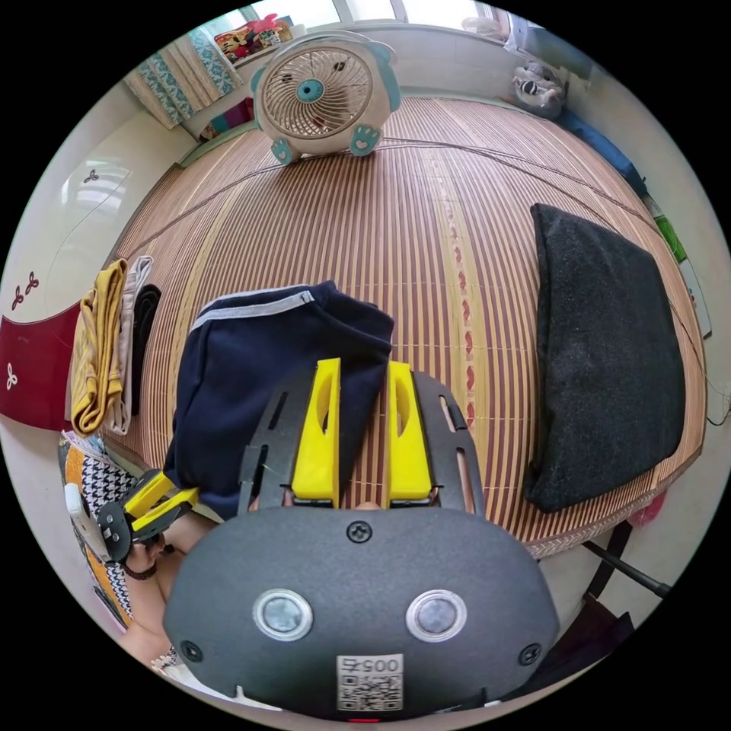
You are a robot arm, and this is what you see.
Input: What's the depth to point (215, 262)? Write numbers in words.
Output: twelve inches
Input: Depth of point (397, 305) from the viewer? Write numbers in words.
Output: ten inches
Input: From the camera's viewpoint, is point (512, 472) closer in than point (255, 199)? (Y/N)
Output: Y
